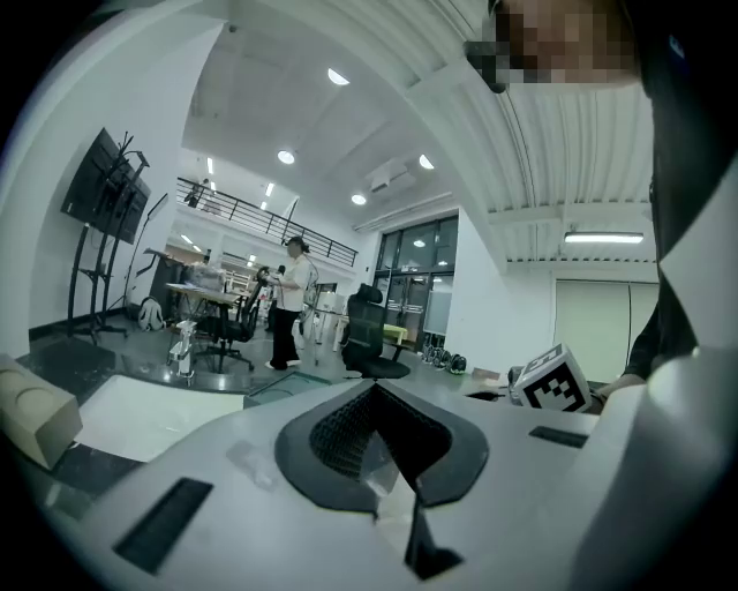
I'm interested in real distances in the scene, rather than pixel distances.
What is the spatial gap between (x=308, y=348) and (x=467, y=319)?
11.916 ft

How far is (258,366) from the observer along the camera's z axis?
1.773 metres

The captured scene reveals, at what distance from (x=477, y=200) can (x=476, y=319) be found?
2.898 meters

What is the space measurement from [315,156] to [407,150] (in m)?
2.959

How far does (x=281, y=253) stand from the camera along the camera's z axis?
17.512ft

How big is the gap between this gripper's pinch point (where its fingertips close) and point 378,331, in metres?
1.799

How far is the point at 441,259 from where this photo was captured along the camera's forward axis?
5241 mm

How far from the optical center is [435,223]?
5.568 m

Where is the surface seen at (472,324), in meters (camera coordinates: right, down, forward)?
(2.384, 0.725, 3.758)

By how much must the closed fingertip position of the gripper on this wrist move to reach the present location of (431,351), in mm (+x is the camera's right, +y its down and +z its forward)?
(1491, 1368, 3972)

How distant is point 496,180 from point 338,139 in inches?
183.77

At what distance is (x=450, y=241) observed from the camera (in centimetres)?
511.7

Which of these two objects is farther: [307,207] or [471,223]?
[307,207]

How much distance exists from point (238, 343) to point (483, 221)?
3954 millimetres

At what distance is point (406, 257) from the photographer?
617.1cm

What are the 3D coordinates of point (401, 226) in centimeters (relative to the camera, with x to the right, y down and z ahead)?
(114.1, -254.8, 624.9)

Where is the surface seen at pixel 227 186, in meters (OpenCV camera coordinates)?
(-5.559, -4.184, 4.927)

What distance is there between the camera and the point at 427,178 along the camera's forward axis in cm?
486.0

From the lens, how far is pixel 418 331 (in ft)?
17.025

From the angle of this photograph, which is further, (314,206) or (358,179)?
(314,206)

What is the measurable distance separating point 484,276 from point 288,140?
679.2cm

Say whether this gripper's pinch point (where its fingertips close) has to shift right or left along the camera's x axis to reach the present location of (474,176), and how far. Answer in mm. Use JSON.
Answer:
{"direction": "right", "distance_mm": 1120}

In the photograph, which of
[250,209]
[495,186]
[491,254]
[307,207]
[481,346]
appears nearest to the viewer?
[495,186]

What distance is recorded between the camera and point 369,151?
170.63 inches

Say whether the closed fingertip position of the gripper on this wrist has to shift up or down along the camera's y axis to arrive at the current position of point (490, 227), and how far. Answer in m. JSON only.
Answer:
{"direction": "up", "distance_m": 1.002}

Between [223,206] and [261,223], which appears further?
[261,223]

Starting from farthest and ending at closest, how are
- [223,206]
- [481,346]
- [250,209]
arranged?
[250,209]
[223,206]
[481,346]
